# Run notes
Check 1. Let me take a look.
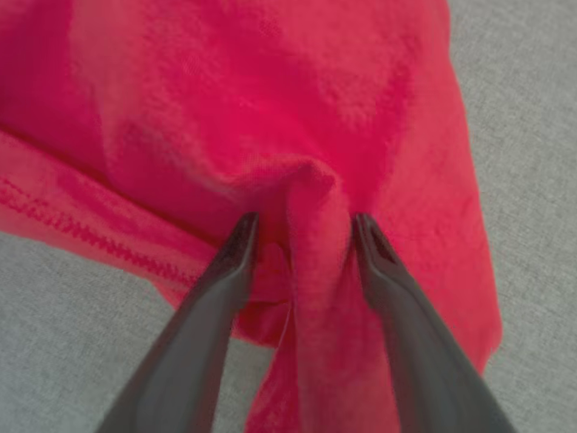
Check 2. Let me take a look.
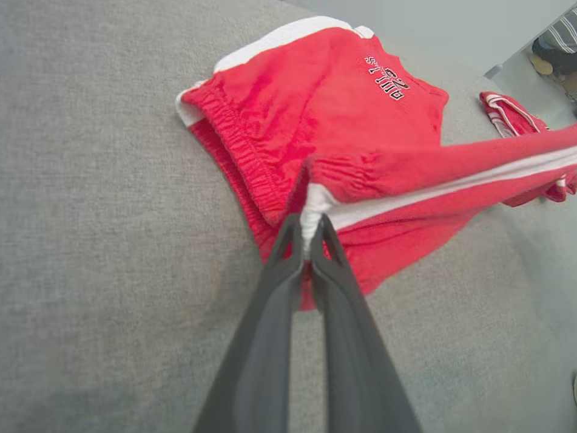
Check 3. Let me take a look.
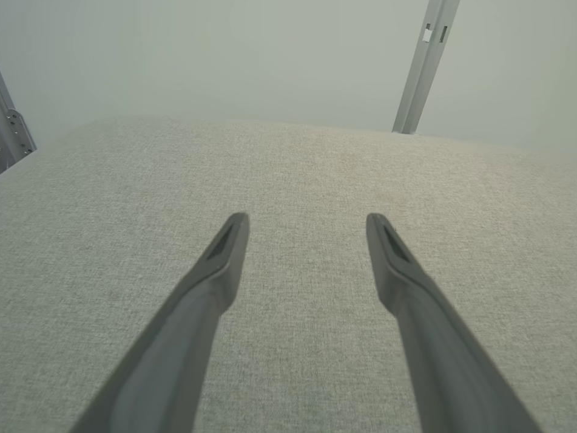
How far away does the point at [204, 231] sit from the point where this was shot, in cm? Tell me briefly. About 22.9 centimetres from the camera.
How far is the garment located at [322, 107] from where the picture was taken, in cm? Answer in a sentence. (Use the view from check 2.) The camera is 19.7 centimetres from the garment located at [322, 107].
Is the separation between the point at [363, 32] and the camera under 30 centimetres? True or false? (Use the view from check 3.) False.
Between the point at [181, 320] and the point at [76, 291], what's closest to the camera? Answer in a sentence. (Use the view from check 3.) The point at [181, 320] is the nearer one.
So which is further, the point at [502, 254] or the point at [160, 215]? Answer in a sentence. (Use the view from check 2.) The point at [502, 254] is the more distant one.
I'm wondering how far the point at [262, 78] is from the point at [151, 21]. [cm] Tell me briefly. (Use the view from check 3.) Approximately 24.1 centimetres.
